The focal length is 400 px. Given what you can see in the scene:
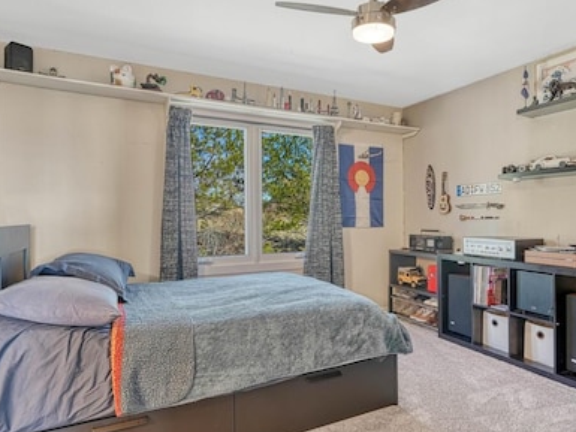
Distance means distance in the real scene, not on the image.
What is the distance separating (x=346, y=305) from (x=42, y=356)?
1.41m

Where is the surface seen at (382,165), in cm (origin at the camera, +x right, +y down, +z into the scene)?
(115, -61, 463)

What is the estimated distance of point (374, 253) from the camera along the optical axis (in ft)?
15.0

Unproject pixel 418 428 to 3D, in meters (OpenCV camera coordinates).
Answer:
(0.73, 1.17, 2.11)

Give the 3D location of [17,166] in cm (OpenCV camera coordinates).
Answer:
(-204, -38, 330)

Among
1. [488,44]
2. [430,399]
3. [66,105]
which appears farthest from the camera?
[66,105]

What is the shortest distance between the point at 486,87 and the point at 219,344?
3.38 m

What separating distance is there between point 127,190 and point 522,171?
334cm

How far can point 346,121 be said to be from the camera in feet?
13.8

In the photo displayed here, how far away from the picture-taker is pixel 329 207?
164 inches

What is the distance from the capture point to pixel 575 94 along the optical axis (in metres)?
2.66

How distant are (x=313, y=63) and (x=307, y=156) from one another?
1.13 metres

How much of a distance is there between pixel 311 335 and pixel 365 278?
254 centimetres

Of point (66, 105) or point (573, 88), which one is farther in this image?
point (66, 105)

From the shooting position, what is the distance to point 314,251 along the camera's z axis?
4.11 m

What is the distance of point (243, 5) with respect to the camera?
2571 mm

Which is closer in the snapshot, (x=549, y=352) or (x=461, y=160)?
(x=549, y=352)

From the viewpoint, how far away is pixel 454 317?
11.7 feet

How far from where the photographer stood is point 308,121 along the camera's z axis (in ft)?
13.8

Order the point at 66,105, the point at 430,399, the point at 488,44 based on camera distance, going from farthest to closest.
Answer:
the point at 66,105 → the point at 488,44 → the point at 430,399

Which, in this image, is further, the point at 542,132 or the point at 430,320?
the point at 430,320

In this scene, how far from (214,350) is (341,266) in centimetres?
244

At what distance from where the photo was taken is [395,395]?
7.83 feet
